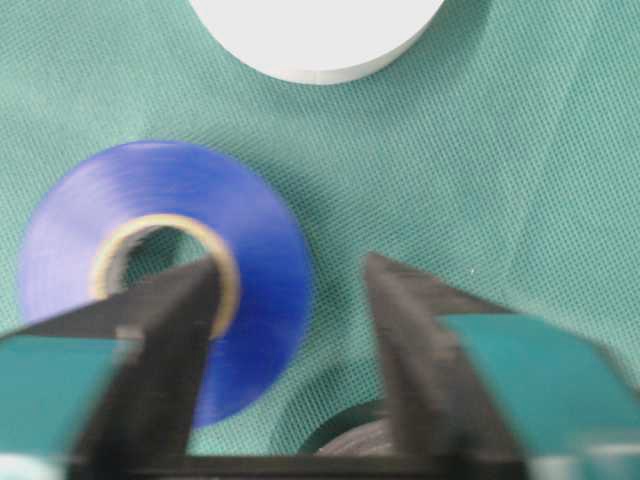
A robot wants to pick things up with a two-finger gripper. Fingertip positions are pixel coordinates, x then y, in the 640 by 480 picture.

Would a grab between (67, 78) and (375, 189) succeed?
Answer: No

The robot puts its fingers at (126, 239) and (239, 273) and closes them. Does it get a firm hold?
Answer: No

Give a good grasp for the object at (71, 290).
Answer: [[26, 209], [338, 307]]

